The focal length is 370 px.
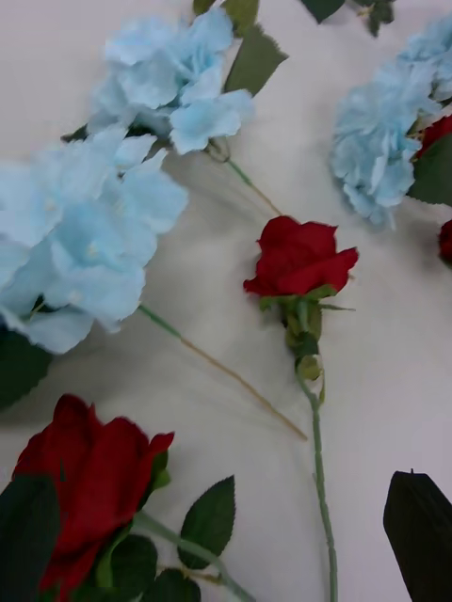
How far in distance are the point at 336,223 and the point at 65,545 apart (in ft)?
1.181

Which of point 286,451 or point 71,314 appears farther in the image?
point 286,451

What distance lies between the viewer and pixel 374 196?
38.0 centimetres

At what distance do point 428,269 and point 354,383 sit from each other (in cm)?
20.0

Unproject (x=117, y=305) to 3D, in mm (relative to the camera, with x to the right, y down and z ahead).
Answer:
(-49, 2, 171)

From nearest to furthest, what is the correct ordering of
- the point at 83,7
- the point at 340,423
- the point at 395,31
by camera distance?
the point at 340,423 → the point at 83,7 → the point at 395,31

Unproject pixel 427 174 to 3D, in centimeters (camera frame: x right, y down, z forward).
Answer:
(20.1, -12.5, 36.1)

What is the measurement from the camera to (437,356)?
0.396 meters

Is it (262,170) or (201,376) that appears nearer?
(201,376)

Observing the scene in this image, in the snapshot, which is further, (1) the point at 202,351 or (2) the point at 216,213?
(2) the point at 216,213

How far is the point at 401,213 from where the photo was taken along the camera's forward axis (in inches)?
17.88

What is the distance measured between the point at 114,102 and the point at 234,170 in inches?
5.43

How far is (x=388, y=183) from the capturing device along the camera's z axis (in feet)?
1.200

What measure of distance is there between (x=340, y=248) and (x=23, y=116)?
31.1cm

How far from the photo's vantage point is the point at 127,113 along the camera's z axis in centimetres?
23.9

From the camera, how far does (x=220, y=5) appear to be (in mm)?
427

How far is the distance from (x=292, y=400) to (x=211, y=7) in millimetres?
444

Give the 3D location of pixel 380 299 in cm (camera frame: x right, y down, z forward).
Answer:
(16.5, -0.2, 38.8)

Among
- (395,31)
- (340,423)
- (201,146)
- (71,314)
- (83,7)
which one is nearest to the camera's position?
(71,314)

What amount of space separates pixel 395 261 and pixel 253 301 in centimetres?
20.0

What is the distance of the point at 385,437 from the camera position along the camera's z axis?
0.331 meters

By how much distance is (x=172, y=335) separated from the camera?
0.280 metres

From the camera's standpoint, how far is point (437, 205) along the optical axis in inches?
19.51
